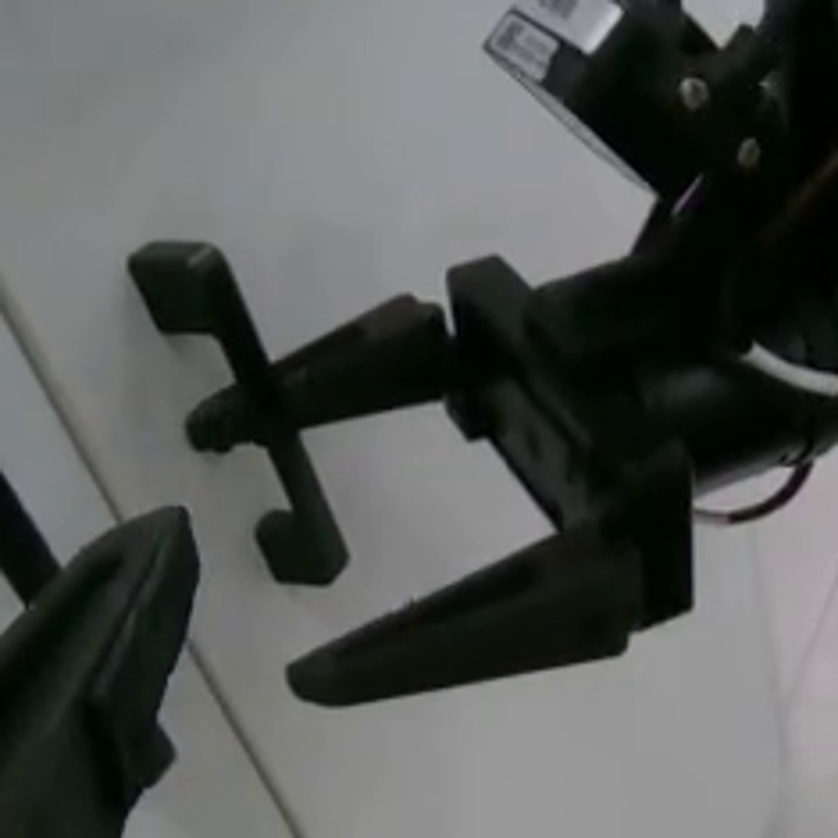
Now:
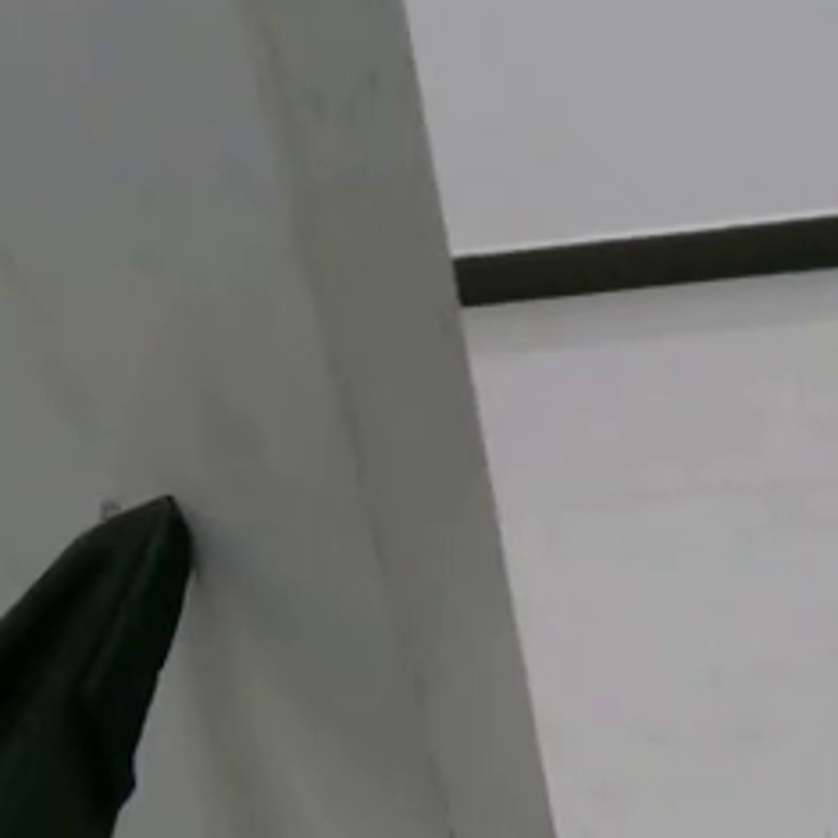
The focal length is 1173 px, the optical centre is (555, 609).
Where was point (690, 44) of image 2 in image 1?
out of view
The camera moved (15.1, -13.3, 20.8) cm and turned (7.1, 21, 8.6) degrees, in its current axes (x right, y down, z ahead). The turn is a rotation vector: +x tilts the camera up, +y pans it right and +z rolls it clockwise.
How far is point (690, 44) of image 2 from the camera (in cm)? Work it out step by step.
In image 1: out of view, so can't triangulate
Depth by eye ≈ 145.3 cm
